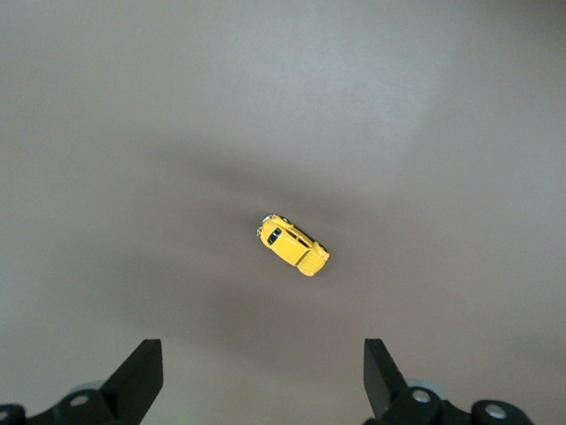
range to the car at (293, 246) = 0.468 m
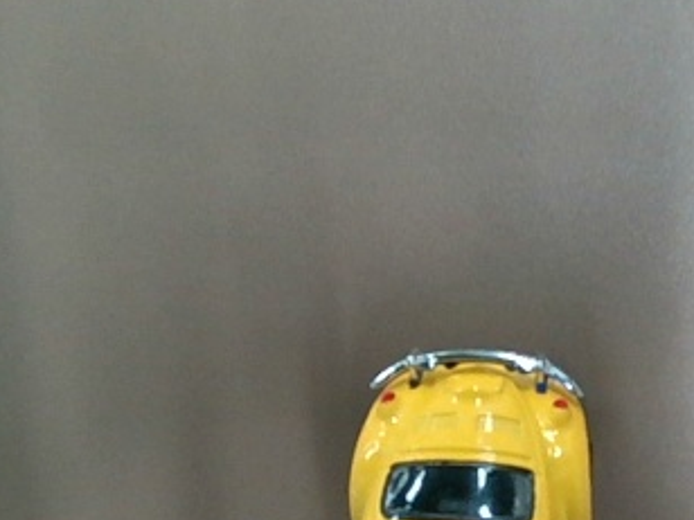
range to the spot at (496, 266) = 0.172 m
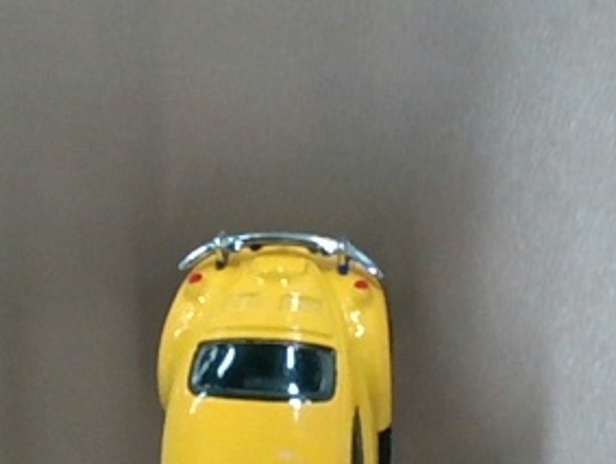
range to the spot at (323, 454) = 0.141 m
